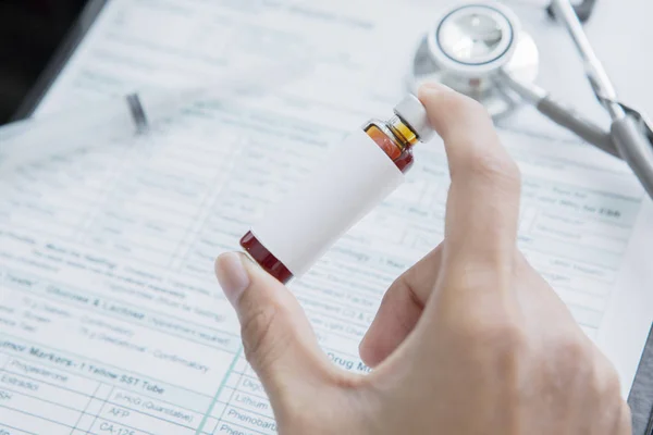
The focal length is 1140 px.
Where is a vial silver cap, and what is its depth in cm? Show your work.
Location: (415, 116)
Edge pixels: (403, 99), (429, 139)
Size in pixels = sqrt((429 - 403)^2 + (139 - 99)^2) = 48 px
Actual size: about 1.3 cm
Distance from the camera = focal length * actual size / size in pixels = 1140 * 1.3 / 48 = 30.9 cm
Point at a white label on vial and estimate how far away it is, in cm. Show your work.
Location: (328, 202)
Edge pixels: (272, 253), (384, 152)
Size in pixels = sqrt((384 - 272)^2 + (253 - 152)^2) = 151 px
Actual size: about 4.1 cm
Distance from the camera = focal length * actual size / size in pixels = 1140 * 4.1 / 151 = 31.0 cm
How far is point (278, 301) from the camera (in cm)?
30.2
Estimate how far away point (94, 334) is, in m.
0.372
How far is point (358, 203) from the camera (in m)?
0.306
